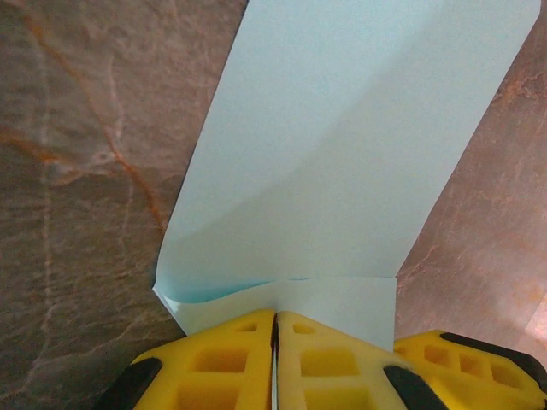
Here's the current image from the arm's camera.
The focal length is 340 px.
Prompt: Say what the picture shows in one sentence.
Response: Yellow gripper fingers are at the folded end of a light blue sheet of paper lying on a brownish-grey marbled surface.

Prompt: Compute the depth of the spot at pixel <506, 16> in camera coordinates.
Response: 111mm or so.

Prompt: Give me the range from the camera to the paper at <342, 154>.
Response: It's about 85mm away.

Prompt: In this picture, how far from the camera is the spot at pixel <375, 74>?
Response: Close to 82mm.

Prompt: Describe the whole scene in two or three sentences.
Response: A pale blue piece of paper lies on a brownish-grey, stone-patterned surface with white and orange veins. Its near end is folded over, and yellow gripper fingers with black parts are at that fold. A shadow falls diagonally across the paper, leaving its upper left part brighter.

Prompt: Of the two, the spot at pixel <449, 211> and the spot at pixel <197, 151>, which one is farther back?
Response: The spot at pixel <449, 211> sits farther back.

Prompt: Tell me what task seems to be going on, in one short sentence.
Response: The gripper seems to be folding a sheet of light blue paper.

